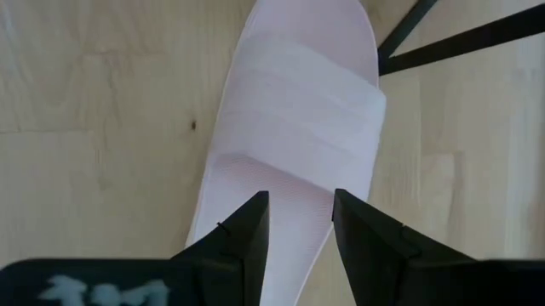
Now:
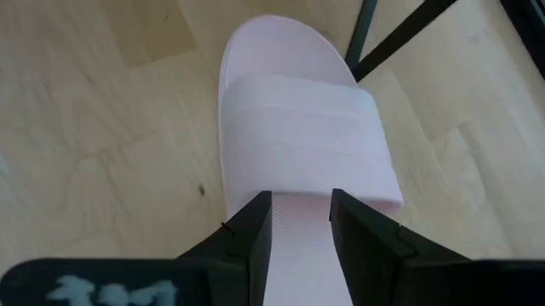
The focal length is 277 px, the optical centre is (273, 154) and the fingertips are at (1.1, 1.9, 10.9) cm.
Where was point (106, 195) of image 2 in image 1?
[104, 98]
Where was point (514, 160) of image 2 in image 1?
[488, 200]
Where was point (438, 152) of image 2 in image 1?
[423, 168]
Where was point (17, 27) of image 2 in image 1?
out of view
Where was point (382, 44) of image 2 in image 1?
[422, 49]
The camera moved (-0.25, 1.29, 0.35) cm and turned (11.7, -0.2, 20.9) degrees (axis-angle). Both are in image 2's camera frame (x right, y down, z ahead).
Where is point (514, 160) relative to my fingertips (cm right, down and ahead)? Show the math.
Same point in image 1: (488, 200)
Lens distortion: small
Corrected for the turn = (488, 200) rotated by (-11.7, 0.2, -20.9) degrees = (508, 175)
Disparity in y = 175 - 160 = 15 px
Pixels from centre = 175 - 154 = 21 px
Depth = (focal length * move down - pixels from centre * move ahead) / disparity = (277 * 1.29 - 21 * 0.35) / 15 = (357.33 - 7.35) / 15 = 349.98 / 15 = 23.3 cm
Right of the camera ~ 20.6 cm
Down from the camera ~ 0.5 cm
Offset = (right, down, depth) - fingertips = (20.6, 0.5, 23.3) - (1.1, 1.9, 10.9) = (19.5, -1.4, 12.4) cm
Between the fingers? no
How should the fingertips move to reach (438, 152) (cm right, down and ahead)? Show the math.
Same point in image 1: (423, 168)
Lens distortion: small
Corrected for the turn = (423, 168) rotated by (-11.7, 0.2, -20.9) degrees = (431, 169)
Disparity in y = 169 - 152 = 17 px
Pixels from centre = 169 - 154 = 15 px
Depth = (focal length * move down - pixels from centre * move ahead) / disparity = (277 * 1.29 - 15 * 0.35) / 17 = (357.33 - 5.25) / 17 = 352.08 / 17 = 20.7 cm
Right of the camera = (x - centre x) * depth / focal length = (438 - 273) * 20.7 / 277 = 12.3 cm
Down from the camera = (y - centre y) * depth / focal length = (152 - 154) * 20.7 / 277 = -0.1 cm
Offset = (right, down, depth) - fingertips = (12.3, -0.1, 20.7) - (1.1, 1.9, 10.9) = (11.2, -2.0, 9.8) cm
Between the fingers? no
